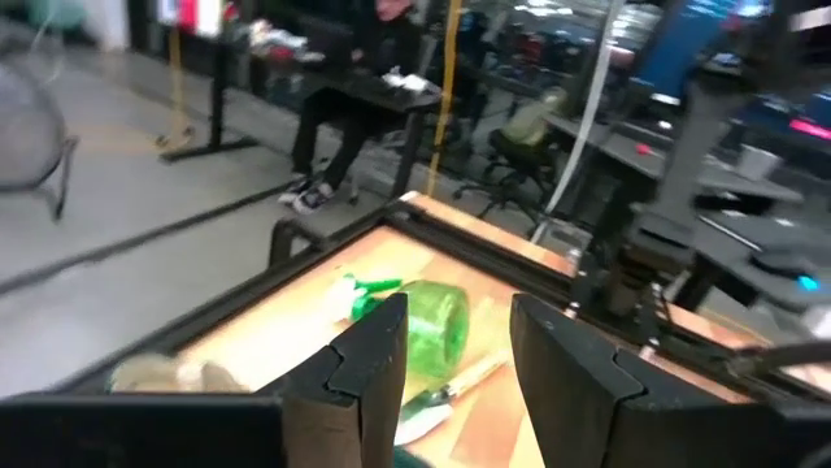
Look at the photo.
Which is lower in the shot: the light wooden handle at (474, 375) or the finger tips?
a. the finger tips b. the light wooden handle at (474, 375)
b
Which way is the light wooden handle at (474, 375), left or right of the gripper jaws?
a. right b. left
a
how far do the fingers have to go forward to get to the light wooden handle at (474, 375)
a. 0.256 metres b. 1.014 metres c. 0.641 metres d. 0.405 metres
a
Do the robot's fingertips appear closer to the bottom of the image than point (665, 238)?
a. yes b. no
a
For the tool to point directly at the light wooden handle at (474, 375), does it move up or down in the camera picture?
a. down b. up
a
